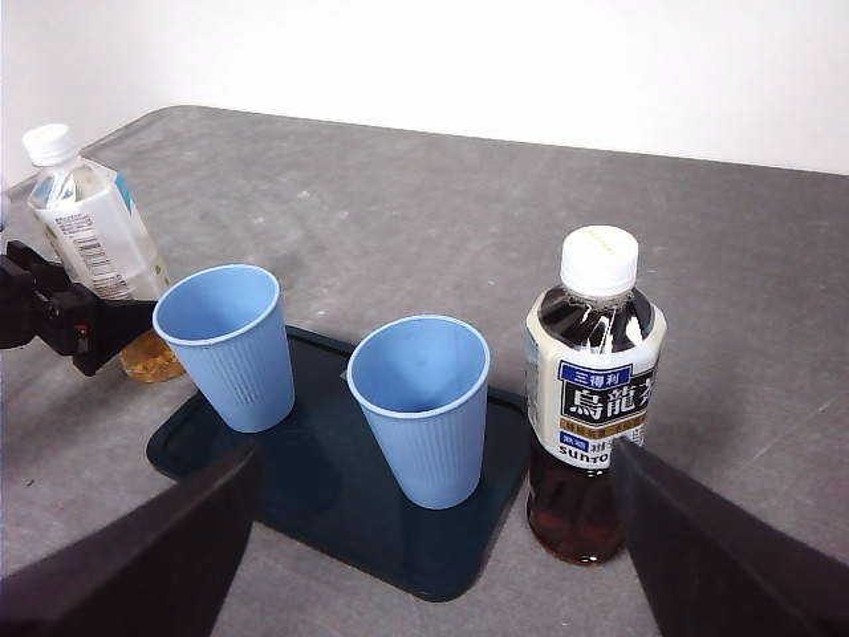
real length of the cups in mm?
124 mm
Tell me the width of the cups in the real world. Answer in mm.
77 mm
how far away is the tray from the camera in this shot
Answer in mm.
398 mm
